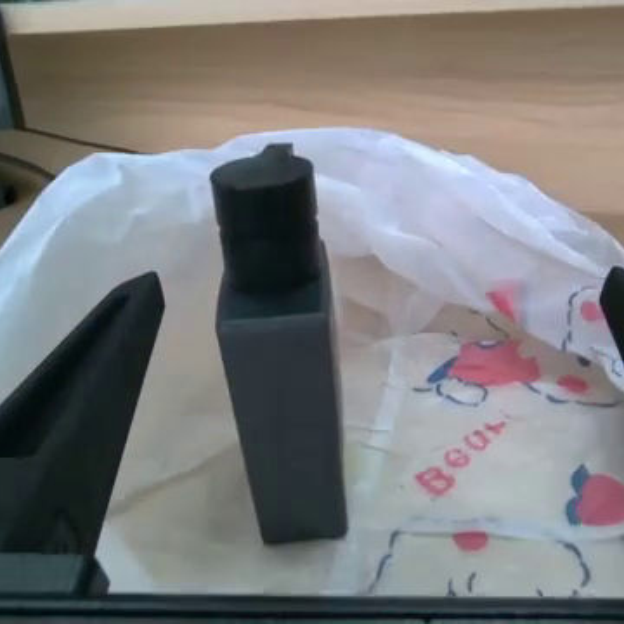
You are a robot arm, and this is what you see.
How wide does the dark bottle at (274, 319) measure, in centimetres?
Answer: About 3 centimetres
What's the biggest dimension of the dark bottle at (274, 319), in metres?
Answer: About 0.14 metres
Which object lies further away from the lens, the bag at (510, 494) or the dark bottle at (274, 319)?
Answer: The bag
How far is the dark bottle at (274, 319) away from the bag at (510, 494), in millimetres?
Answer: About 131 millimetres
